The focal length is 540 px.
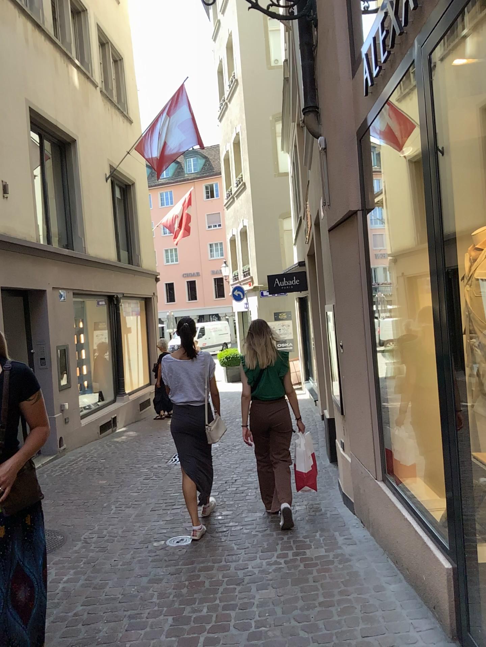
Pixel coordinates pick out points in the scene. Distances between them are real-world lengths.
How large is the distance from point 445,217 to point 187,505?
302 centimetres

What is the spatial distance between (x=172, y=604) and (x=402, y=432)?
2262mm

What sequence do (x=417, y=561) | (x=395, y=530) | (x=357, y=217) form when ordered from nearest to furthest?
(x=417, y=561) → (x=395, y=530) → (x=357, y=217)

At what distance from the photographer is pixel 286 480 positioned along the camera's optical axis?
162 inches

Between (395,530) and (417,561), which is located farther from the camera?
(395,530)

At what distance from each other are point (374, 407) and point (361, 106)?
6.15 ft

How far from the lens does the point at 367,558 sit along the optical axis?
3.23m

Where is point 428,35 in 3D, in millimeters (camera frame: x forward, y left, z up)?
(2111, -717, 1118)

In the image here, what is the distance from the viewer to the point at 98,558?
380 cm

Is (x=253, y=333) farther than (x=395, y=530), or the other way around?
(x=253, y=333)

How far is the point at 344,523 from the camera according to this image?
3955 mm

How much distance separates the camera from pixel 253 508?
15.1 ft

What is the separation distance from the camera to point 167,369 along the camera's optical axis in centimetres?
416

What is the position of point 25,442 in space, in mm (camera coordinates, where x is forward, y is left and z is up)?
(2227, 899, -497)

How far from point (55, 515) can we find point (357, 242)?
3.63 metres

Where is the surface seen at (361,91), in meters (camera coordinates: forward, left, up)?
(3.05, -0.67, 1.30)

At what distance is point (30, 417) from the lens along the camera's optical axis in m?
2.30

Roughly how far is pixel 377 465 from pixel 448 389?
161cm

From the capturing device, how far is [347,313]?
366 cm

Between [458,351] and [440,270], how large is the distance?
324 millimetres

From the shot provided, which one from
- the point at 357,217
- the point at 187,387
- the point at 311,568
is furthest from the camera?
the point at 187,387

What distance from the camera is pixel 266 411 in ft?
13.9

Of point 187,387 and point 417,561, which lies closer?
point 417,561
